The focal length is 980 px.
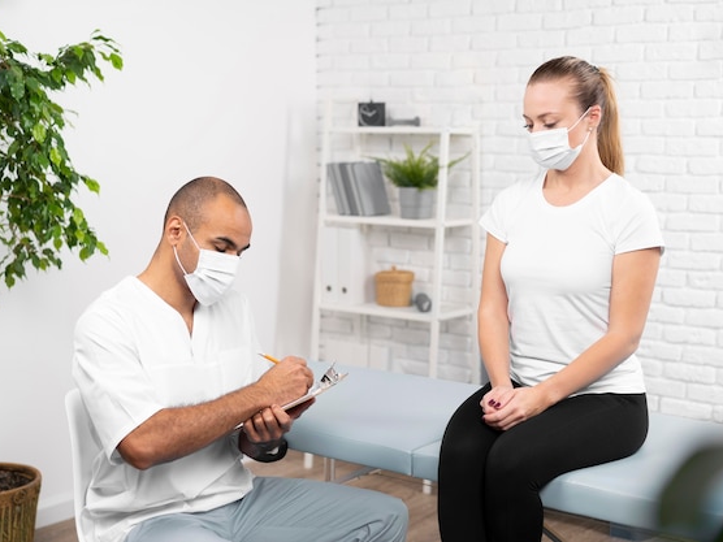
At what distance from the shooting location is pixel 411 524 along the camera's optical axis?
310 centimetres

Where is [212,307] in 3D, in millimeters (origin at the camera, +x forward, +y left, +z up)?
(1950, 296, -72)

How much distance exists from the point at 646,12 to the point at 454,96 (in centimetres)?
79

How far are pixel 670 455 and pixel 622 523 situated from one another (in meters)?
0.23

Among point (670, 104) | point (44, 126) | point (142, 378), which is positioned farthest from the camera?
point (670, 104)

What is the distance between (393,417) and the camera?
2242 millimetres

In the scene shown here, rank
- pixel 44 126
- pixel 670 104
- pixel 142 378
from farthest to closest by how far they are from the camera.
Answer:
1. pixel 670 104
2. pixel 44 126
3. pixel 142 378

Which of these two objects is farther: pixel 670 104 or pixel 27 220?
pixel 670 104

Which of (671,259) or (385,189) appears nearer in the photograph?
(671,259)

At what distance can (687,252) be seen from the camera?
3.15 meters

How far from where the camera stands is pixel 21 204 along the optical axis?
2.51 metres

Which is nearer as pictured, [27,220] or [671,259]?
[27,220]

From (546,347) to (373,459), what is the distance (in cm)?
44

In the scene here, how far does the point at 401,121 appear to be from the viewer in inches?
148

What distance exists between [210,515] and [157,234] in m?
1.72

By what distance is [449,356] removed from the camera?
379cm

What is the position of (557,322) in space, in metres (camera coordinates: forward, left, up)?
(2.00, -0.40, -0.11)

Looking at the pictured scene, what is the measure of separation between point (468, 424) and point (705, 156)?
1.57 m

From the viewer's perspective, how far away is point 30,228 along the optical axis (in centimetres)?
252

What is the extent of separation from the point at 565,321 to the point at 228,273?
690 mm

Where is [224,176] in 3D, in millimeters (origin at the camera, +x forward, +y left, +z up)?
(3619, 506, 350)

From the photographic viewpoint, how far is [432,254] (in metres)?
3.81

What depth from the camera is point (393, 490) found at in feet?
11.3
